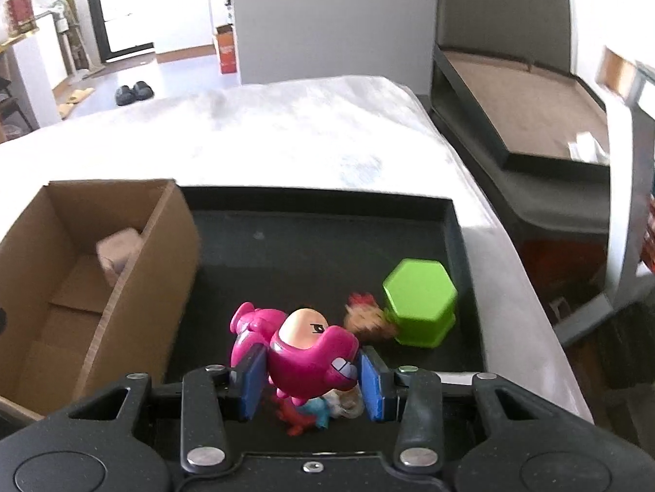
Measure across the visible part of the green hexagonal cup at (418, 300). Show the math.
True size ≈ 6.4 cm
Endpoints: (416, 346), (421, 259)
Apparent size = √((421 − 416)² + (346 − 259)²) = 87 px
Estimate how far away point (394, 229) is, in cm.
34.2
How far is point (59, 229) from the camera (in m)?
0.287
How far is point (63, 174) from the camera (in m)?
0.466
